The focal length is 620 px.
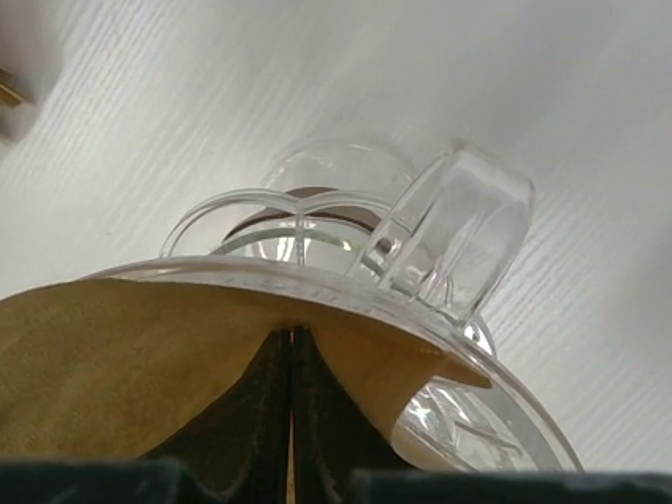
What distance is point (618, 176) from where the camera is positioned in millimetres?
272

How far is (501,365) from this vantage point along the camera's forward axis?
0.988 feet

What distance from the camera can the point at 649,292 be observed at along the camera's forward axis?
285 mm

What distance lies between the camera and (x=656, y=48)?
0.841ft

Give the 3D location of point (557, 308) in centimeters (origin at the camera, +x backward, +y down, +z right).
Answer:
(-29.1, 2.6, 10.2)

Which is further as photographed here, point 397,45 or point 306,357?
point 397,45

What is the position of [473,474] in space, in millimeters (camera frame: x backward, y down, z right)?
(-34, 12, 7)

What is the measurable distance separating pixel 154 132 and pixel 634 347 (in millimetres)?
244

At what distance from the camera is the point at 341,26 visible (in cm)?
26.4

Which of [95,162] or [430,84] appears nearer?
[430,84]

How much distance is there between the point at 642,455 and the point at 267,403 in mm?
277

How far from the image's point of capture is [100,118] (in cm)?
28.4

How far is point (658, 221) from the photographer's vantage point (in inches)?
10.85

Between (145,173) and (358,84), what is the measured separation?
10.8 centimetres

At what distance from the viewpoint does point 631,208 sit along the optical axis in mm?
275

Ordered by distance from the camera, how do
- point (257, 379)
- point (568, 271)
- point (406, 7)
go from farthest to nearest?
point (568, 271)
point (406, 7)
point (257, 379)

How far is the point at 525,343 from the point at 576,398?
38 mm

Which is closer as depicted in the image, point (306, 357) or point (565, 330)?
point (306, 357)

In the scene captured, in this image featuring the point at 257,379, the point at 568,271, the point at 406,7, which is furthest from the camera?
the point at 568,271

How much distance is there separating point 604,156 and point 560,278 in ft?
0.187

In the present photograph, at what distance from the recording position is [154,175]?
0.289 meters

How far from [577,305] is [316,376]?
21.4cm

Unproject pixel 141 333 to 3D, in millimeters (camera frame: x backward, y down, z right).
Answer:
(-138, 18, -44)
